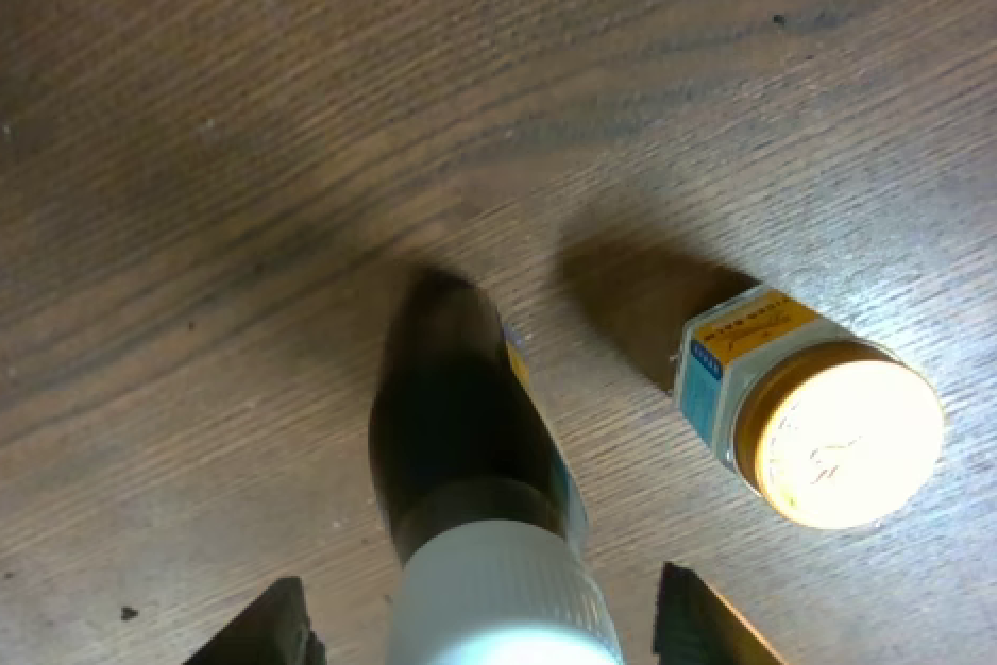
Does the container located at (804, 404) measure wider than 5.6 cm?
No.

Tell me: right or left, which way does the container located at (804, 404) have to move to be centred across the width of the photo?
left

